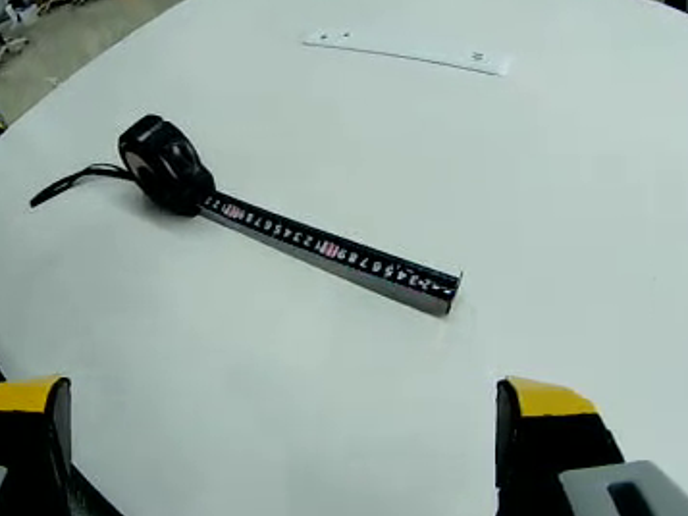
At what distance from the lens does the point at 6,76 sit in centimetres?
265.1

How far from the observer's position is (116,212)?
1.225 feet

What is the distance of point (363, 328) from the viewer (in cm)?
28.9

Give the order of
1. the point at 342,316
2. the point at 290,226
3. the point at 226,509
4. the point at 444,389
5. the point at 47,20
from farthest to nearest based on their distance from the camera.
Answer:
the point at 47,20, the point at 290,226, the point at 342,316, the point at 444,389, the point at 226,509

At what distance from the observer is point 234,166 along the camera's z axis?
1.302 feet

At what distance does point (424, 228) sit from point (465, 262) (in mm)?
46

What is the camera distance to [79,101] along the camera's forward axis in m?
0.532

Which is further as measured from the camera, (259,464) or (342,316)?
(342,316)

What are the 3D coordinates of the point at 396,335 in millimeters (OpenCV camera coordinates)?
(37, 55, 285)

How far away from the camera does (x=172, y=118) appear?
1.518 feet

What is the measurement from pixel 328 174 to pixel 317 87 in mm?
159

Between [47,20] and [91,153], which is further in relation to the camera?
[47,20]

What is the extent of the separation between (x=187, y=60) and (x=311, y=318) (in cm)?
49.0

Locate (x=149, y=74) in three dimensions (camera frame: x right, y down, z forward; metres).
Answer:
(-0.305, -0.289, 0.548)

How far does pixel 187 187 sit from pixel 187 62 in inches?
13.37

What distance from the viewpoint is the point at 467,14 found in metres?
0.573

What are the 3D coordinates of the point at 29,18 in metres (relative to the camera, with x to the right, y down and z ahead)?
(-4.026, -3.039, 3.458)

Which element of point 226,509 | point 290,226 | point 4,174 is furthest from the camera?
point 4,174

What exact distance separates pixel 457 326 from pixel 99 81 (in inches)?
26.18

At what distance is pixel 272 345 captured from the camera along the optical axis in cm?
28.5

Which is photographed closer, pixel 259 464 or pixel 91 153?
pixel 259 464

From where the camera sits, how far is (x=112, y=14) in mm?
3043

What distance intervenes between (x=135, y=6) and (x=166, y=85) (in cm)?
376.3
